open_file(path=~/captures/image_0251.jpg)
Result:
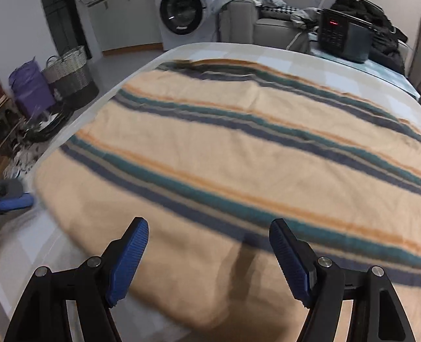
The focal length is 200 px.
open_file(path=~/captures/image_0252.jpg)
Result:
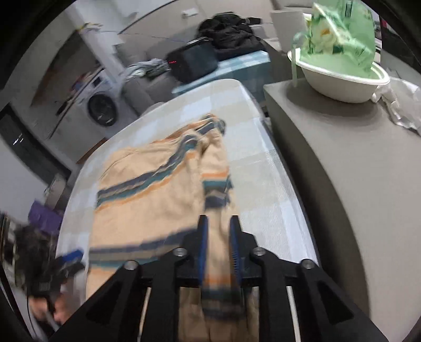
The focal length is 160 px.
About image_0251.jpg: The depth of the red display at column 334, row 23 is 56.7 centimetres.
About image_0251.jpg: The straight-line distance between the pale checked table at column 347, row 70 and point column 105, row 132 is 45.5 centimetres.
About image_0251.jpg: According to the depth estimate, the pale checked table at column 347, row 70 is 30.6 centimetres from the camera.
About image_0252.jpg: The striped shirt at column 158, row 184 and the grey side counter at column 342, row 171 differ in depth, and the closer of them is the grey side counter.
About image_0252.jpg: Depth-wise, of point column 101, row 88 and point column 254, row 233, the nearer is point column 254, row 233.
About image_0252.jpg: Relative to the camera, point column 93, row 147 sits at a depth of 207.2 centimetres.
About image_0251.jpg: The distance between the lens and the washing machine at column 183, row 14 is 150.7 centimetres.
